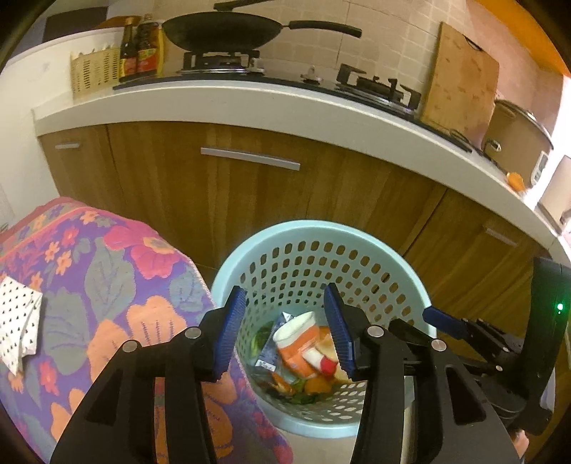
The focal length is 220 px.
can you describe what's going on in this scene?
it's a kitchen with wooden cabinets under a curved white counter, and there's a wok and a stove up top. below, a black gripper is in front of a perforated basket holding some colourful items, and a flowery cloth covers a surface on the left.
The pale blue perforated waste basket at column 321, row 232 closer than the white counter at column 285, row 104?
nope
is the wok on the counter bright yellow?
no, the wok is black.
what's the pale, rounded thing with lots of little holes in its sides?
it's a perforated plastic basket with a few things inside.
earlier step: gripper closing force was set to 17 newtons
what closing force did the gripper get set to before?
it was set to 17 newtons.
